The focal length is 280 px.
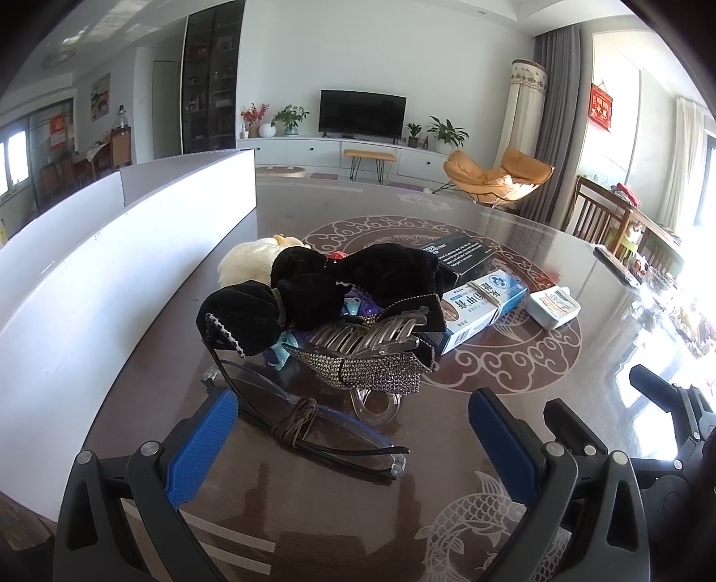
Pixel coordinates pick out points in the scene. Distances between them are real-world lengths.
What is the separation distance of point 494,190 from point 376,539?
2022 mm

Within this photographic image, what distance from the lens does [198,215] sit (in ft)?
0.81

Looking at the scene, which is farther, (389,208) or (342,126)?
(342,126)

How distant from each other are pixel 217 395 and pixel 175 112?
17.306 ft

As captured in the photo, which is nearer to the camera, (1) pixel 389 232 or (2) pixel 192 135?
(1) pixel 389 232

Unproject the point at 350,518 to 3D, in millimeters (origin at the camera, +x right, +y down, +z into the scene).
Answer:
(0, 105, 112)

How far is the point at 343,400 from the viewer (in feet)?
0.56

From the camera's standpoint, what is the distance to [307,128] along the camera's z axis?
2.47 metres

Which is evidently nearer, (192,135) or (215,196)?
(215,196)

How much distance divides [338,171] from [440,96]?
137.9 cm

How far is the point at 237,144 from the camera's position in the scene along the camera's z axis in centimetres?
247.5

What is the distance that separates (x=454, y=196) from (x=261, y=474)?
2.46 meters

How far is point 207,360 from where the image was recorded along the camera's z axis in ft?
0.59

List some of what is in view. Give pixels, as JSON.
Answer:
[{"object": "white board", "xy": [89, 286]}]

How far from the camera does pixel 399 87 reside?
6.815ft

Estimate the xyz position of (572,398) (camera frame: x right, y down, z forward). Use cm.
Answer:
(19.2, 7.5, 17.3)

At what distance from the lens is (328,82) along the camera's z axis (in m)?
2.11

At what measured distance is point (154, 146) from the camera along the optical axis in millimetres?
2913
